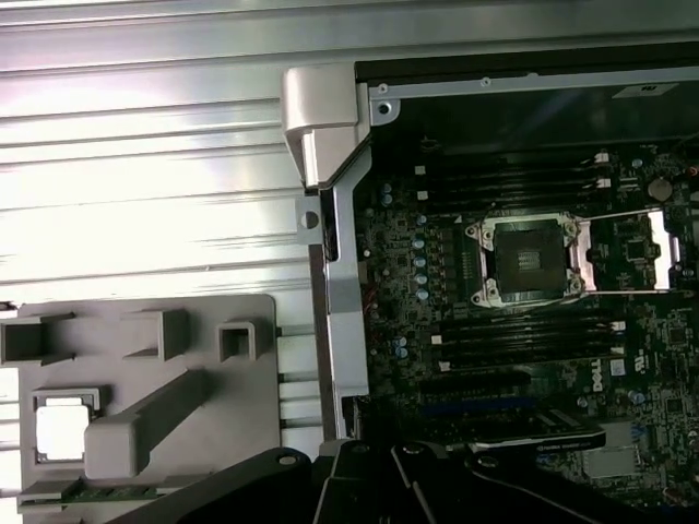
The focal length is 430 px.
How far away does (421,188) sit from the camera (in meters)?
0.342

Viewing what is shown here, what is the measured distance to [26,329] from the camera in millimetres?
346

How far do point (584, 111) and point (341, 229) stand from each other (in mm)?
184

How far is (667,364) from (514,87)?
290 millimetres

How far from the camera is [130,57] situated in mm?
372

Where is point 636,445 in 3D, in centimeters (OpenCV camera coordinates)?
(23.8, 14.5, 35.2)

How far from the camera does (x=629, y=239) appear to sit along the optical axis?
0.359m

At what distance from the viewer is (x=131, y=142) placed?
1.220ft

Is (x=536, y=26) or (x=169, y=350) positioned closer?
(x=169, y=350)

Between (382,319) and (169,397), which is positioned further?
(382,319)

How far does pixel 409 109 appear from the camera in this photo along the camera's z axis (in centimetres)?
22.0

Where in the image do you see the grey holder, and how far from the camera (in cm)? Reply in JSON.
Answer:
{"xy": [252, 404], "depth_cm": 36.5}

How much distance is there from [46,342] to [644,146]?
53.2 centimetres

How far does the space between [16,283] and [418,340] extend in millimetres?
347

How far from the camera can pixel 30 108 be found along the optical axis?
1.219 feet

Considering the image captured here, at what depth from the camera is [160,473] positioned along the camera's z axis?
36.2 cm

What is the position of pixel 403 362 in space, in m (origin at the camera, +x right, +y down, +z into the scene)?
(0.046, 0.076, 0.354)

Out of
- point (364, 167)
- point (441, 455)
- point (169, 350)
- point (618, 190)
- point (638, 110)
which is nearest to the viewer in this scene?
point (441, 455)

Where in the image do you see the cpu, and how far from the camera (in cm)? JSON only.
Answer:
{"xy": [61, 429], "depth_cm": 34.8}
